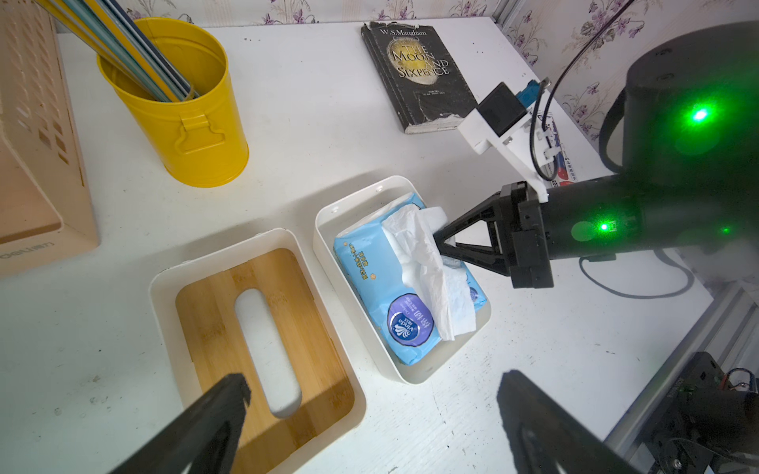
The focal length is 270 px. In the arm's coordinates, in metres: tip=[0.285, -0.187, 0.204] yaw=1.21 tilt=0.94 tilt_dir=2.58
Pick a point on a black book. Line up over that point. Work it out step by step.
Black book: pixel (433, 101)
Where the gripper would land: (324, 375)
Gap right in the picture ~ 0.145 m
Gap up in the picture ~ 0.377 m
Picture right, in the arm's axes = (cos(yaw), sin(yaw)) = (cos(1.21), sin(1.21)) = (0.353, 0.936)
Picture up, in the arm's axes = (-sin(yaw), cos(yaw)) = (-0.936, 0.353)
Move = gap right * picture right + gap up * picture up = 0.145 * (0.353, 0.936) + 0.377 * (-0.936, 0.353) = (-0.302, 0.269) m
Target = tip + move = (0.285, -0.187) + (-0.302, 0.269) = (-0.017, 0.082) m
Distance to move = sqrt((-0.302)**2 + 0.269**2) = 0.404 m
Lined up before the move (within 0.02 m)? 0.404 >= 0.02, so no
